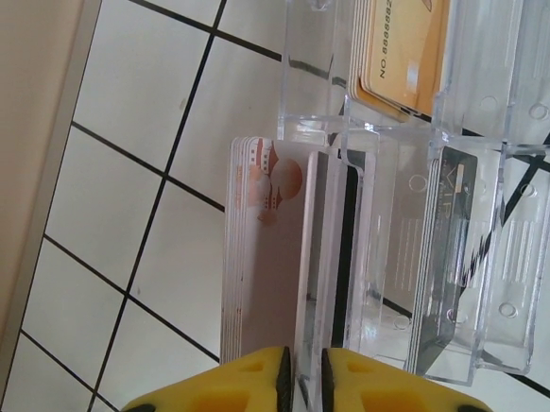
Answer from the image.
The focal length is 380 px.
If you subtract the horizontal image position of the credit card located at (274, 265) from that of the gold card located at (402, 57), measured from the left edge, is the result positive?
Yes

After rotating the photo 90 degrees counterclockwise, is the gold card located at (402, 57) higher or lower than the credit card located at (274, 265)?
Higher

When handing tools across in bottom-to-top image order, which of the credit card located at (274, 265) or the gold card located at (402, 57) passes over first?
The credit card

